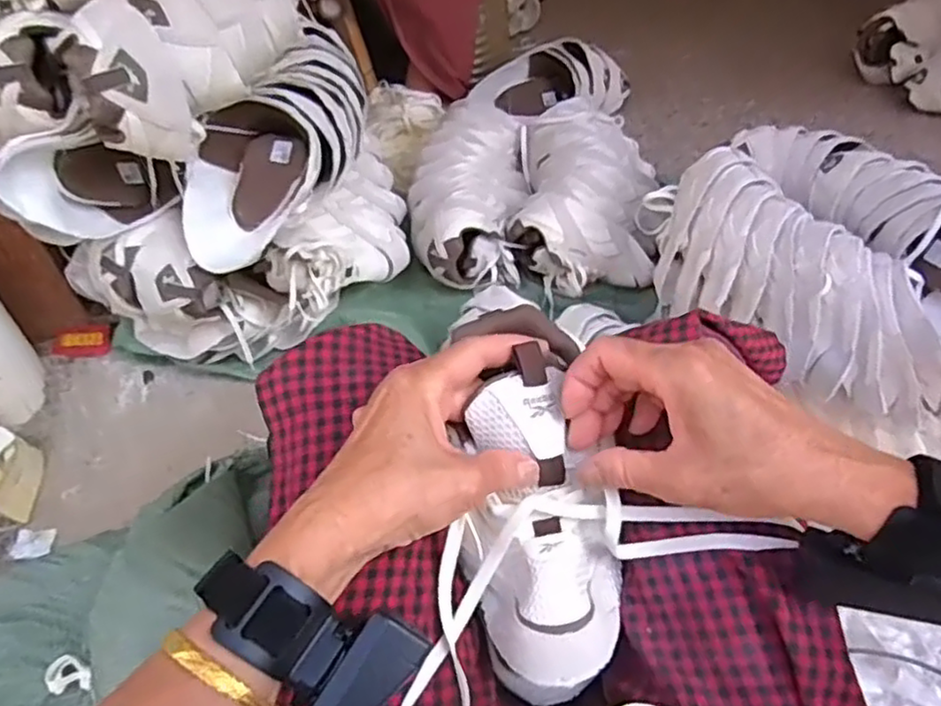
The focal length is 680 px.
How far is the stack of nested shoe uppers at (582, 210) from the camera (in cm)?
108.6
